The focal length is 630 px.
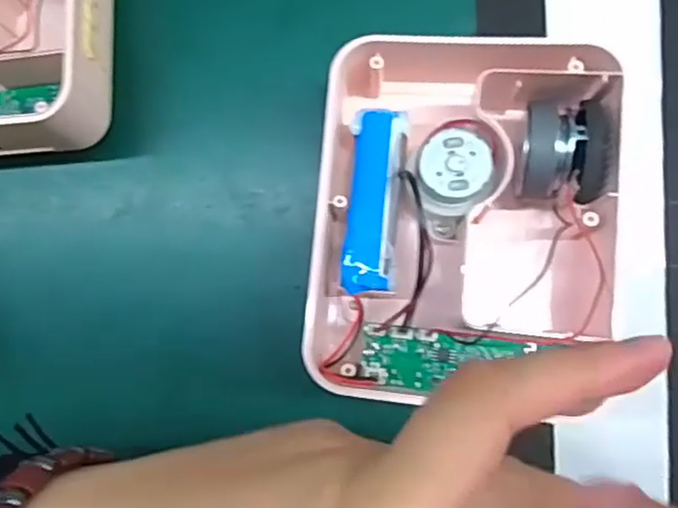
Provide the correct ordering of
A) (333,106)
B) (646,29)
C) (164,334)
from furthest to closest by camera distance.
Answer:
1. (164,334)
2. (646,29)
3. (333,106)

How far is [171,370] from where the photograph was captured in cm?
29.4

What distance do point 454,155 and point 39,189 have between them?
0.623ft

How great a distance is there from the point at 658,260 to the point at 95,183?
23.8 cm

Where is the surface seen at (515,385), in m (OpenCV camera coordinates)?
(0.034, 0.027, 0.136)

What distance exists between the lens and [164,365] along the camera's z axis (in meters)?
0.295

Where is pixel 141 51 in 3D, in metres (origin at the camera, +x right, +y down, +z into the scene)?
(-0.090, -0.091, 0.271)

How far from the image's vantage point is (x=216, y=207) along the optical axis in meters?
0.279

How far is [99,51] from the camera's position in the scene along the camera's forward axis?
0.249m

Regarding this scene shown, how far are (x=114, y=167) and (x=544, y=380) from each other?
0.691 ft

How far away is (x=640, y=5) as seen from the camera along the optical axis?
0.877 feet

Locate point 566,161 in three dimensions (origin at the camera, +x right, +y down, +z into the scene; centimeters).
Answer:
(7.3, -3.1, 22.5)

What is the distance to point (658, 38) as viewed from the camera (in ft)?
0.873

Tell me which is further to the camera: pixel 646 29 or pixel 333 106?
pixel 646 29

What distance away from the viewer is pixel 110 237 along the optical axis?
285mm

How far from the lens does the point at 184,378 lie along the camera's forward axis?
29.4cm

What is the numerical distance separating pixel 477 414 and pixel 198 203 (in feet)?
0.590

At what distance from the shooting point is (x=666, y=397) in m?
0.265

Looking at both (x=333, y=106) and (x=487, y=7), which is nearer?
(x=333, y=106)

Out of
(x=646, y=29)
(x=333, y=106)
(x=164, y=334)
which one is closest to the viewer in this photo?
(x=333, y=106)

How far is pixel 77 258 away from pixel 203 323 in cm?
7.0

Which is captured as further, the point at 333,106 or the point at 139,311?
the point at 139,311

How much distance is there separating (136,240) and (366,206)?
0.115 meters
